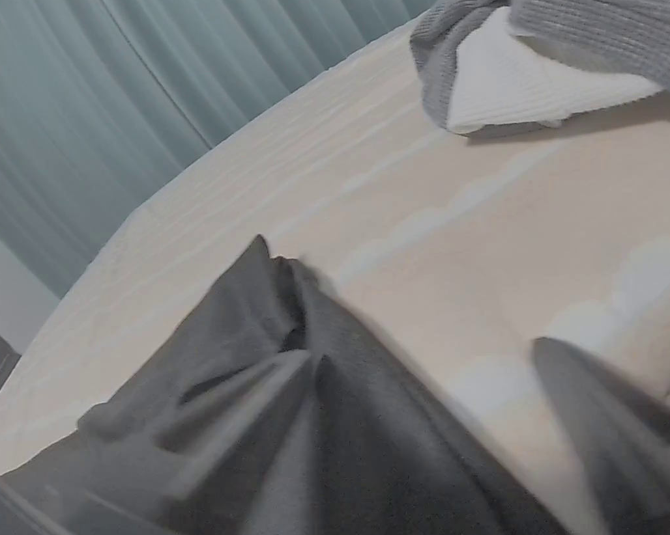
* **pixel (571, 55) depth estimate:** 9.0 cm
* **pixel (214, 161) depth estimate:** 74.4 cm
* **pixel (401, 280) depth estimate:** 12.7 cm
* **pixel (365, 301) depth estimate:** 13.0 cm
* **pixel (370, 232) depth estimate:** 15.9 cm
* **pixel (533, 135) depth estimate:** 12.6 cm
